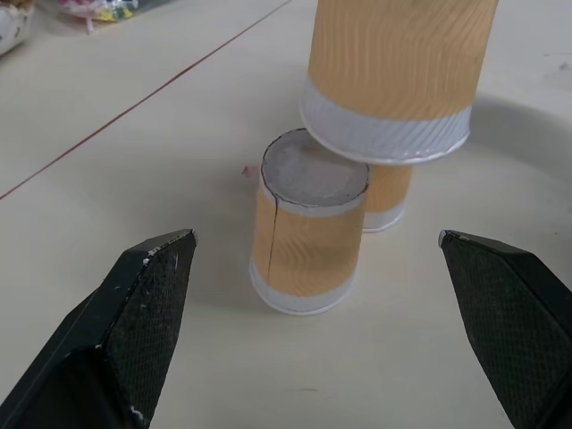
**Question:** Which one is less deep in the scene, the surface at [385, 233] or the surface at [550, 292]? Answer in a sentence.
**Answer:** In the depth comparison of the surface at [385, 233] and the surface at [550, 292], the closer one is the surface at [550, 292].

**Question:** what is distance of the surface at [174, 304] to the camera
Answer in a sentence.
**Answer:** The distance from the camera to the surface at [174, 304] is 8.2 cm.

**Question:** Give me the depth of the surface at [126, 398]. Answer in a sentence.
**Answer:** Measured from the camera, the surface at [126, 398] is 6.1 cm away.

